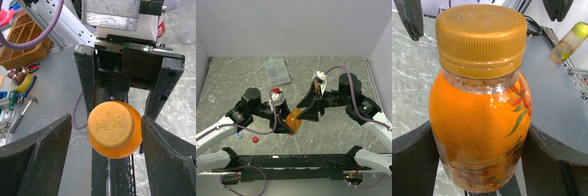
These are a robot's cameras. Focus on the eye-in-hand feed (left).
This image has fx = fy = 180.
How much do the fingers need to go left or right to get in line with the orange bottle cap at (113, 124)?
Right by 0.7 cm
